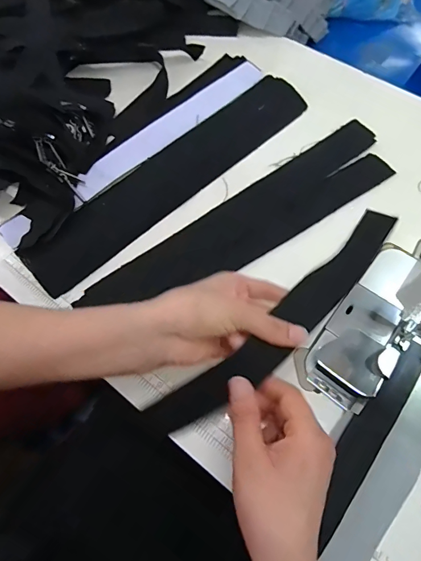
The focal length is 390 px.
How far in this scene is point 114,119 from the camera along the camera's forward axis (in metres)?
0.504

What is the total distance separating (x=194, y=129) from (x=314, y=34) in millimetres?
303

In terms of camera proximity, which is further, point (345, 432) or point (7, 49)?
point (7, 49)

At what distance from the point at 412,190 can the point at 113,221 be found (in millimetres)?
348

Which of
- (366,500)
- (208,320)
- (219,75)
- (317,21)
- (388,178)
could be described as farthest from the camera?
(317,21)

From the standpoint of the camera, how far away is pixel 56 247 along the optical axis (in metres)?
0.419

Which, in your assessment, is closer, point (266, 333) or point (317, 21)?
point (266, 333)

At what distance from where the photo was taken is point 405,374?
35.8 cm

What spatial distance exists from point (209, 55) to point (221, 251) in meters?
0.323

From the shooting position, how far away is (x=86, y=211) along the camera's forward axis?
17.68 inches

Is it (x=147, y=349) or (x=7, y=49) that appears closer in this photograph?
(x=147, y=349)

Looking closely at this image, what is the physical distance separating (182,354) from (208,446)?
4.45 inches

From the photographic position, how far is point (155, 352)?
286 millimetres

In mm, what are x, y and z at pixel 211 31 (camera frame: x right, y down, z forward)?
(2, -379, 588)

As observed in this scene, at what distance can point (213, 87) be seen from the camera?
52.8 centimetres

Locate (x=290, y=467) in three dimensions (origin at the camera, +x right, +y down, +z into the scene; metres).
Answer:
(0.054, 0.126, 0.259)

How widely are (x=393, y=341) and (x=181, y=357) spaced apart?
218mm

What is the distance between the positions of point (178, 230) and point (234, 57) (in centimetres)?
29.6

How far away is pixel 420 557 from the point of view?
0.306 metres

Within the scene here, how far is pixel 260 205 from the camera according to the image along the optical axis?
451 millimetres

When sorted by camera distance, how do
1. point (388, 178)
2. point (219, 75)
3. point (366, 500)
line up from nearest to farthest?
point (366, 500) → point (388, 178) → point (219, 75)

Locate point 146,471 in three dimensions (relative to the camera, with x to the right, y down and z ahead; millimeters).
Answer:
(-81, 242, 489)

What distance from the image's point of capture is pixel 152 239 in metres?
0.437
